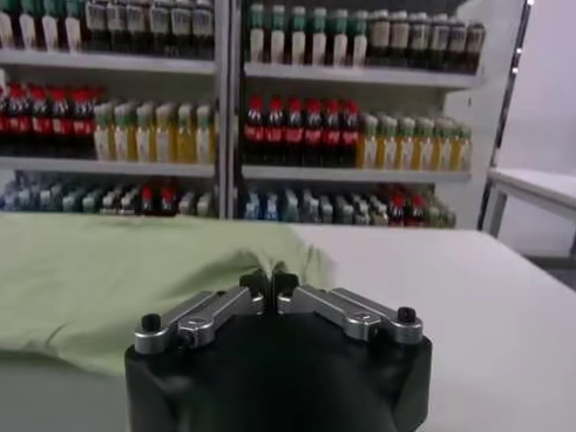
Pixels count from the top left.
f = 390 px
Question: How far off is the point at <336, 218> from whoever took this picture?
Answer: About 155 centimetres

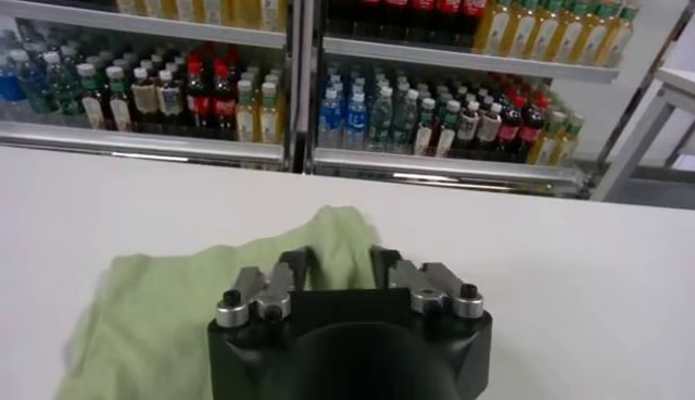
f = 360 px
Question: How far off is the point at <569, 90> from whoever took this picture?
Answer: About 120 centimetres

